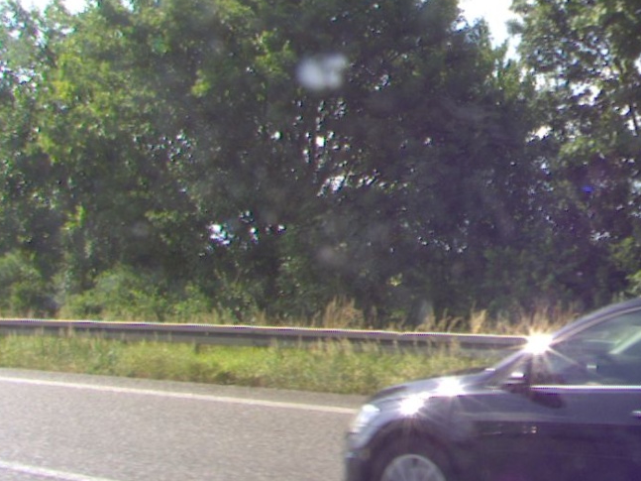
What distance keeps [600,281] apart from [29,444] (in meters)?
8.82

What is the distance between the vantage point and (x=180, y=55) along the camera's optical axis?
20.9m

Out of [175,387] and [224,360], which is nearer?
[175,387]

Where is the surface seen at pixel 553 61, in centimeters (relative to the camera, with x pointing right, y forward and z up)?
(385, 1597, 288)

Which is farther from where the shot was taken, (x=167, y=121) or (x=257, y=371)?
(x=167, y=121)

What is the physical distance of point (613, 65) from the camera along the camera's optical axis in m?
17.5

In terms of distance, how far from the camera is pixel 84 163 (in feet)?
85.8

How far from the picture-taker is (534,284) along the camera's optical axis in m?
15.3

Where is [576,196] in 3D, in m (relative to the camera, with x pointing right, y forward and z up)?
(3.98, 14.93, 0.67)

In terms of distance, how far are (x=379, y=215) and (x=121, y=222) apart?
11045 mm

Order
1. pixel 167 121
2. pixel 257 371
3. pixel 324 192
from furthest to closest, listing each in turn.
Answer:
1. pixel 167 121
2. pixel 324 192
3. pixel 257 371

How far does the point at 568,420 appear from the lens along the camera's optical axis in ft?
14.9

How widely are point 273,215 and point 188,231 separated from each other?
228 centimetres

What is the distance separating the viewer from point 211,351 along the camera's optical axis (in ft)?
53.0

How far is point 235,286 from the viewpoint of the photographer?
20.8 meters

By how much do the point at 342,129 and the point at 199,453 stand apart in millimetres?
10697

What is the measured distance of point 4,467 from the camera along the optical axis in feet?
28.0

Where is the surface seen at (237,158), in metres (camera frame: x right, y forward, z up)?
(-1.89, 24.80, 1.91)

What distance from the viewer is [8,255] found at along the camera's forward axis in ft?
85.6

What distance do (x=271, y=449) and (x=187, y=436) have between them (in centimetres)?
120

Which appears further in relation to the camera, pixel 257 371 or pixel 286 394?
pixel 257 371

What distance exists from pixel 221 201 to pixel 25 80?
33.4ft

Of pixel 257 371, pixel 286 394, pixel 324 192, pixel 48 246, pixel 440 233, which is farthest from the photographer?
pixel 48 246
